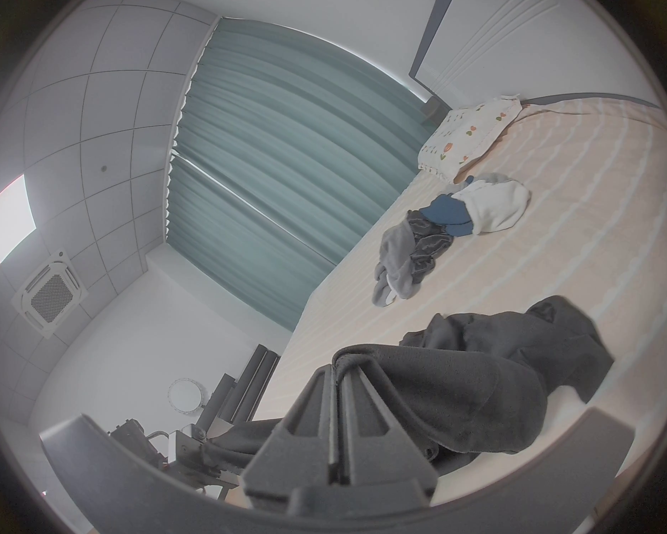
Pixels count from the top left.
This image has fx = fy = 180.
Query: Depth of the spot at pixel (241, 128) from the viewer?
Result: Roughly 139.4 centimetres from the viewpoint.
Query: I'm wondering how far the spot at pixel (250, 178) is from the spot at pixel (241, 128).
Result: About 50.6 centimetres apart.
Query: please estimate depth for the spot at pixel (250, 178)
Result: Somewhere near 167.2 centimetres.
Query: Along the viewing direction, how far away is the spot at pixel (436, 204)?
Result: Roughly 44.7 centimetres.
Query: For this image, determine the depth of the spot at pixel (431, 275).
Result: 44.3 centimetres.
